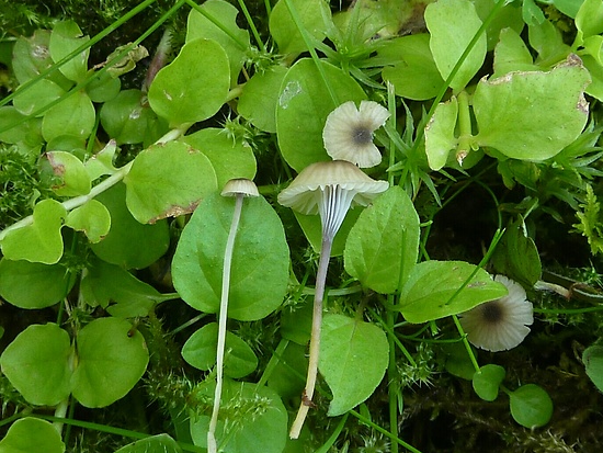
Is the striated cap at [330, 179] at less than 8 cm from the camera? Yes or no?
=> no
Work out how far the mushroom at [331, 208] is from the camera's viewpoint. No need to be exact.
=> 14 cm
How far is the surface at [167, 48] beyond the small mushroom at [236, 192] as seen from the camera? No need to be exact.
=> 2 cm
